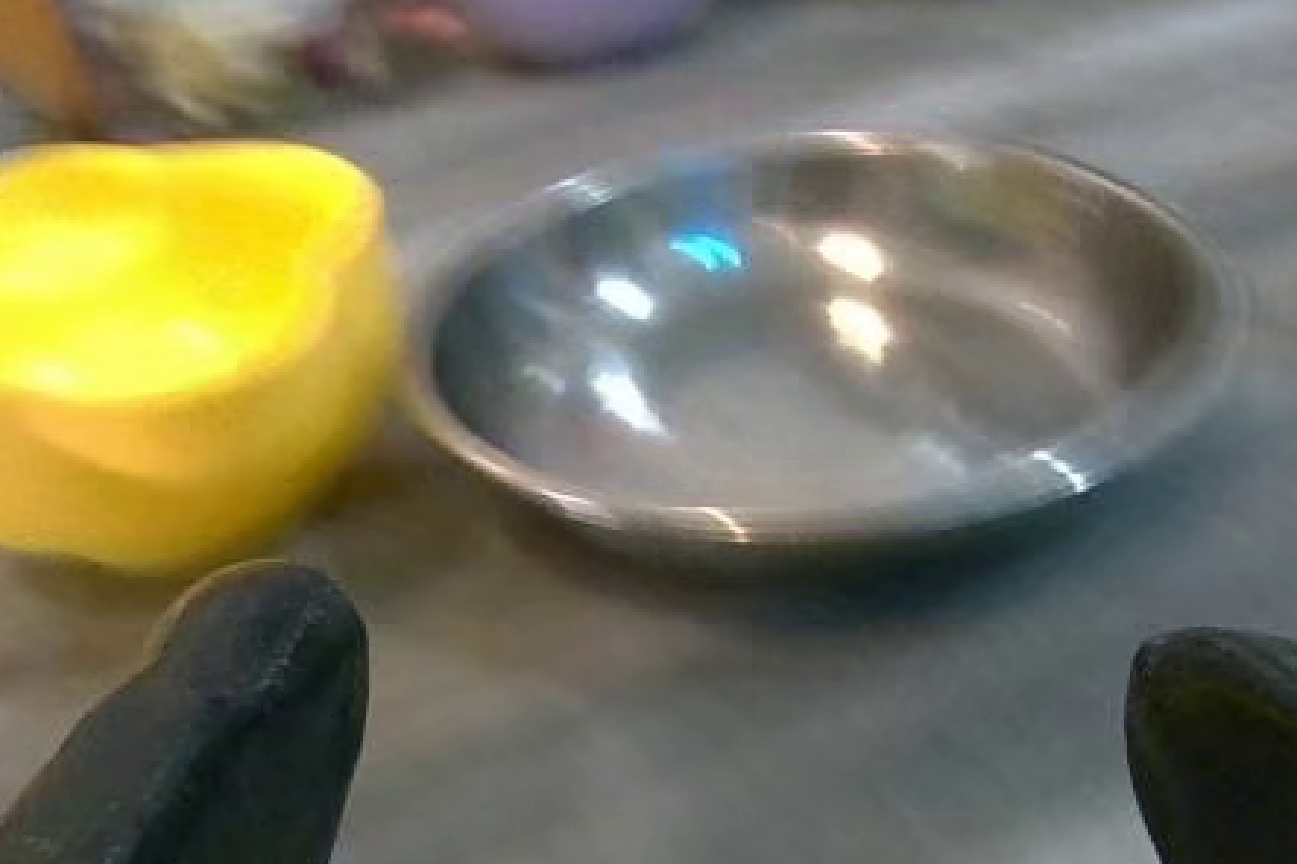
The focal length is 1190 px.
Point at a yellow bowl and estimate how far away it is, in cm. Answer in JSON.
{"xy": [103, 314], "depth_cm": 25.9}
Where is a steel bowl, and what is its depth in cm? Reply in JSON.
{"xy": [818, 329], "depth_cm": 26.3}
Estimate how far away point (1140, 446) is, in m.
0.19
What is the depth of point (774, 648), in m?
0.20
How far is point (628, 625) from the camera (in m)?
0.21
